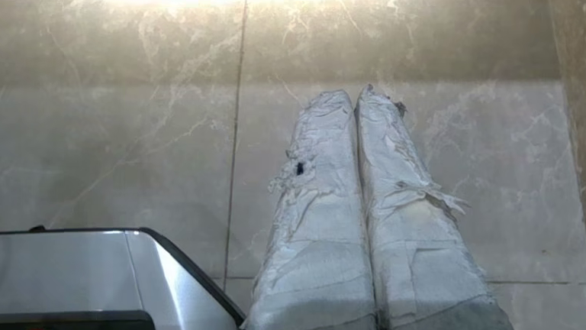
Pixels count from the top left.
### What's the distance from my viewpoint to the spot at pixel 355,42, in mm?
806 millimetres.

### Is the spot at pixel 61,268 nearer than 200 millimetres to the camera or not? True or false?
False.

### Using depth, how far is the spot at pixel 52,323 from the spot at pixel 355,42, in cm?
58.2 centimetres.

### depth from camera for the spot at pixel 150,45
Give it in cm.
84.3 centimetres.

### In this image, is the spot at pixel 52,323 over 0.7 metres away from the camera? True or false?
False.

